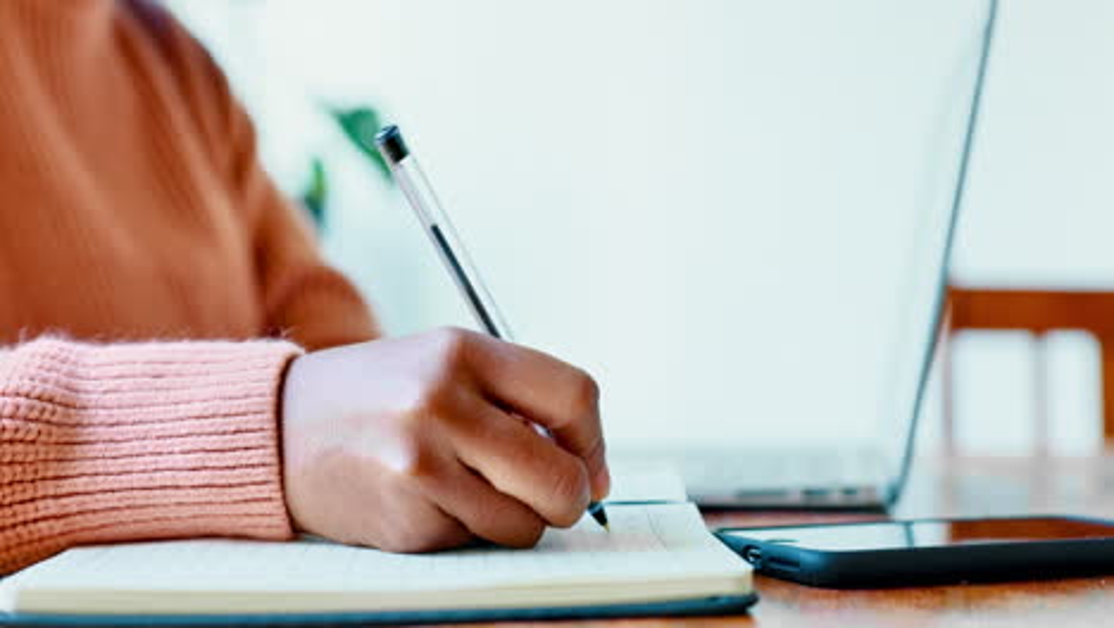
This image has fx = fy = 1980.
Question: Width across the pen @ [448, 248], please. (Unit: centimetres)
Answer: 0.8 cm

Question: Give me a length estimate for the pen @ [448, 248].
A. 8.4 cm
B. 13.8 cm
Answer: B. 13.8 cm

